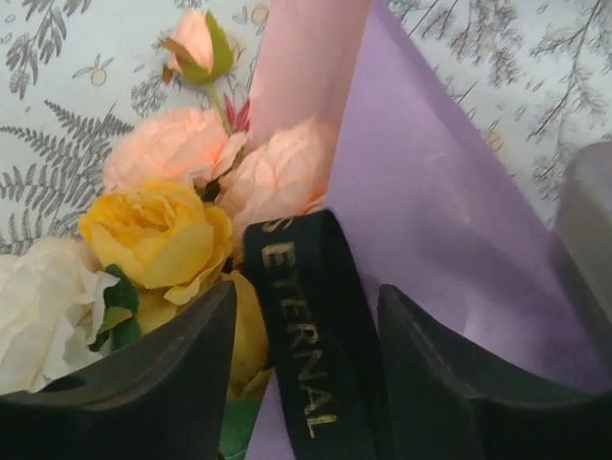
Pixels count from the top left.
> If I drew a straight line from the ribbon near [304, 328] to point [610, 2], how long would it be, in centimeters? Tell me briefly.
The straight-line distance between the ribbon near [304, 328] and point [610, 2] is 21.7 cm.
> what depth is point [106, 349] at
Give it in centimeters. Tell me briefly.
The distance between the lens and point [106, 349] is 15.8 cm.
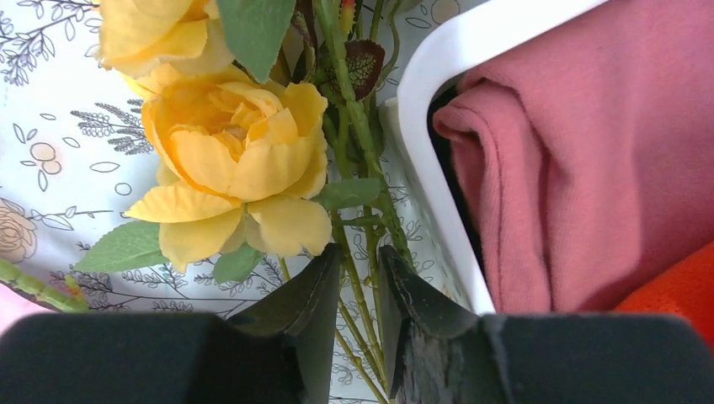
> If I drew a straight line from point [238, 151] to the yellow flowers near [231, 143], how long would it be, in centimeters? Tell me briefly.
The straight-line distance between point [238, 151] and the yellow flowers near [231, 143] is 0.3 cm.
> what depth is the white basket near [425, 159] at
Give it in centimeters. Tell me briefly.
The distance between the lens and the white basket near [425, 159] is 8.3 cm.
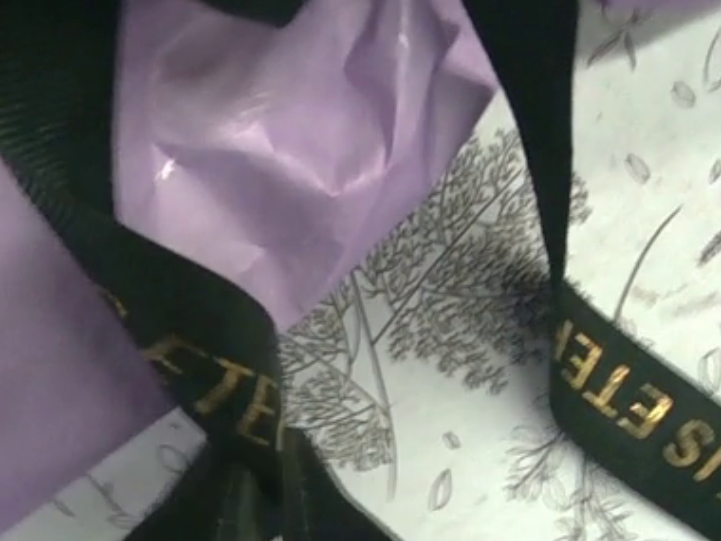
> If I drew a straight line from the black ribbon near [198, 348] to point [222, 262], how long would it be, in centimeters? Tell me briefly.
The straight-line distance between the black ribbon near [198, 348] and point [222, 262] is 1.3 cm.
> what depth is the black ribbon near [198, 348] at
Give it in centimeters. Tell me briefly.
The distance between the lens and the black ribbon near [198, 348] is 11.9 cm.
